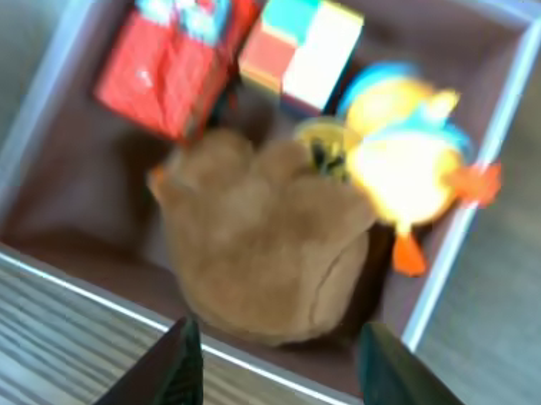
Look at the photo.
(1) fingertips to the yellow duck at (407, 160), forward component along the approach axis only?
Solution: 12.2 cm.
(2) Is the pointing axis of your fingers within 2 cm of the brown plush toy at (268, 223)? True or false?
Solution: False.
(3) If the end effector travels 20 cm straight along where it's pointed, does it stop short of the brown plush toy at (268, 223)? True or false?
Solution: False.
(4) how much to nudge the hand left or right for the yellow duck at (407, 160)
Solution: Right 5.2 cm.
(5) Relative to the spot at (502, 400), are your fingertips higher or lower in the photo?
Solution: Higher.
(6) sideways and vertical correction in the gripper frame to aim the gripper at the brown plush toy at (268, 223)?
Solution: Left 1.1 cm, down 3.8 cm.
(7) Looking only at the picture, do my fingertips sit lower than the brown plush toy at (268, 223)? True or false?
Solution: True.
